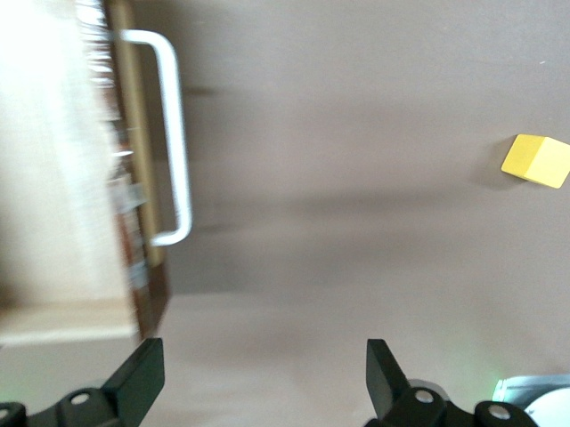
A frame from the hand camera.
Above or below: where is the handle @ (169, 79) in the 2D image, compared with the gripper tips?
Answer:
above
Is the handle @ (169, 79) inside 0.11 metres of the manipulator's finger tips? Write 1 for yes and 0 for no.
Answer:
0
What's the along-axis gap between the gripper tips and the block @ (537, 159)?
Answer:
240 millimetres
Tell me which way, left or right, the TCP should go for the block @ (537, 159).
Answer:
right
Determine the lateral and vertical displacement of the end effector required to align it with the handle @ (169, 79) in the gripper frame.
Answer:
82 millimetres left and 160 millimetres up
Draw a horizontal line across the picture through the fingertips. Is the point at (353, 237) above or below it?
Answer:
above
